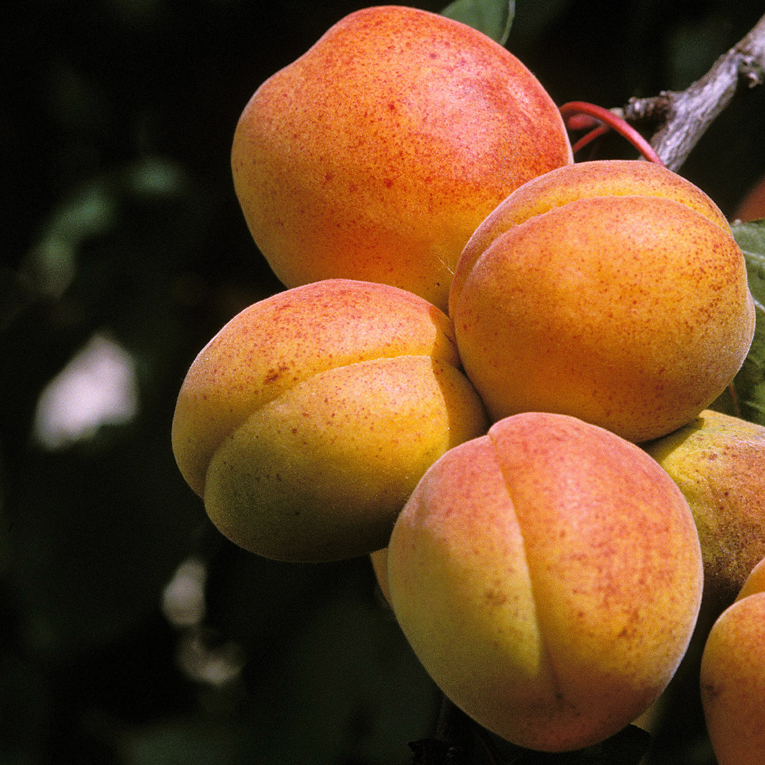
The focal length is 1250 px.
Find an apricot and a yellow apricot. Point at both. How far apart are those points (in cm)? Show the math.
Apricot: at (389, 150), depth ~ 19.3 cm
Yellow apricot: at (547, 580), depth ~ 15.0 cm
Difference in the image plane ~ 6.2 cm
Depth difference = 19.3 - 15.0 = 4.3 cm
Straight-line distance = sqrt(difference in the image plane**2 + depth difference**2) = sqrt(6.2**2 + 4.3**2) = 7.5 cm
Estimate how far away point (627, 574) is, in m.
0.151
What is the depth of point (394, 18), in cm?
20.9
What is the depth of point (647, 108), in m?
0.246
